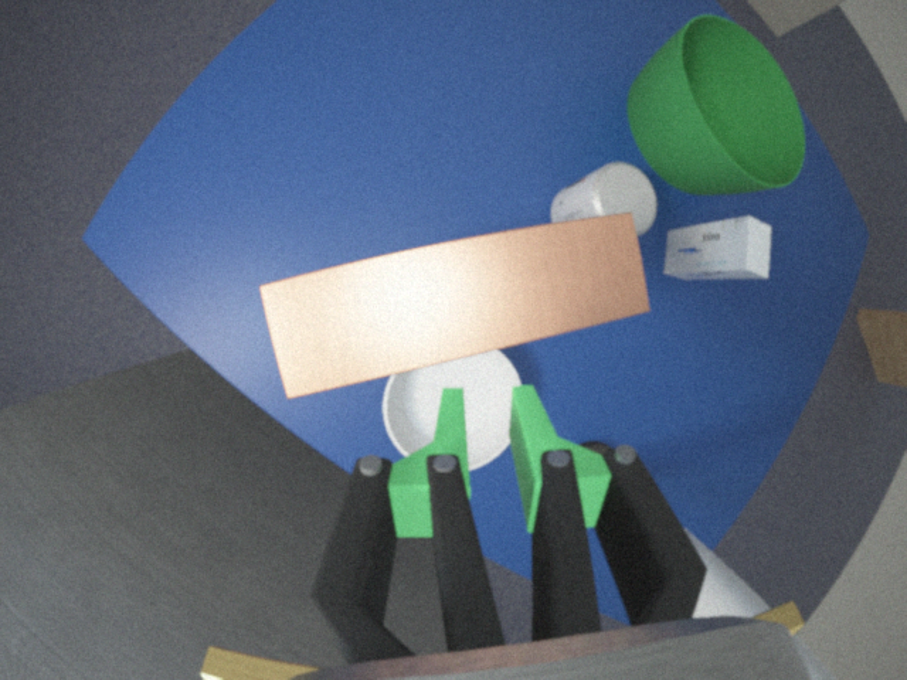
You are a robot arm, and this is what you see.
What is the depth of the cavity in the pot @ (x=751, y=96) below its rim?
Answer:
5.3 in
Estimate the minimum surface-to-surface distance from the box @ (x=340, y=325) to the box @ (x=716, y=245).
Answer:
8.3 in
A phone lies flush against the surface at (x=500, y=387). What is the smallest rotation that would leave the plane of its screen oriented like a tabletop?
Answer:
58 deg
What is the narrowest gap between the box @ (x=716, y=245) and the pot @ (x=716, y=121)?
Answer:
1.9 in
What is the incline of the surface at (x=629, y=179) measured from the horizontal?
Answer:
0 deg
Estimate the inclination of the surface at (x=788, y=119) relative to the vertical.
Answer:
2 deg
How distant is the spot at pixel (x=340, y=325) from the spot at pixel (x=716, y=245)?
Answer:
16.2 in
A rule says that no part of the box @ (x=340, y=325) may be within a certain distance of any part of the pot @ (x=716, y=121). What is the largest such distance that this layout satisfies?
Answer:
8.9 in
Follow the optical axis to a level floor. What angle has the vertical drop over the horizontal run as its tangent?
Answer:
79 deg
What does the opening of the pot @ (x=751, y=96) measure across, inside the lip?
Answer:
8.7 in
